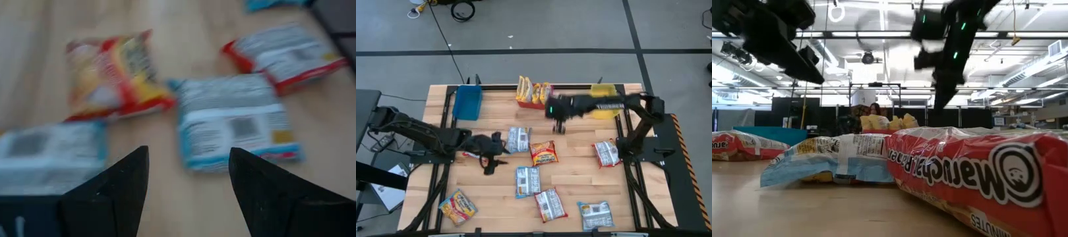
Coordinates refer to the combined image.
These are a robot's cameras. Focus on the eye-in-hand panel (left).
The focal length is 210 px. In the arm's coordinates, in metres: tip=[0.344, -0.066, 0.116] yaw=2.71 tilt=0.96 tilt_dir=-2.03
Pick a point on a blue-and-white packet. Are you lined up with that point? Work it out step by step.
Blue-and-white packet: at (234, 128)
Where the gripper would land if it went straight down: (177, 212)
Gap right in the picture ~ 0.056 m
Gap up in the picture ~ 0.073 m
Picture right, in the arm's axes = (cos(yaw), sin(yaw)) = (cos(2.71), sin(2.71)) = (-0.908, 0.418)
Picture up, in the arm's axes = (-sin(yaw), cos(yaw)) = (-0.418, -0.908)
Move = gap right * picture right + gap up * picture up = 0.056 * (-0.908, 0.418) + 0.073 * (-0.418, -0.908) = (-0.081, -0.043) m
New position = tip + move = (0.344, -0.066) + (-0.081, -0.043) = (0.263, -0.109) m
Distance to move = sqrt((-0.081)**2 + (-0.043)**2) = 0.092 m
Lined up (within 0.02 m)? 0.092 >= 0.02, so no
